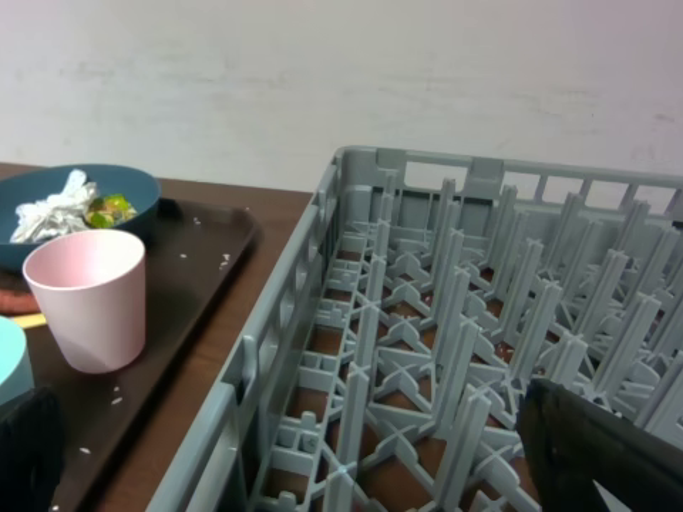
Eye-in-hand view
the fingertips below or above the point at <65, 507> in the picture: above
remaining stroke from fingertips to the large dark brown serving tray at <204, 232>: 40.8 cm
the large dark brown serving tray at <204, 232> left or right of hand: left
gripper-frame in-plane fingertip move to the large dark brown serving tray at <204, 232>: 9.1 cm left / 12.2 cm down
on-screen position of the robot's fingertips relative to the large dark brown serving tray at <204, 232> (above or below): below
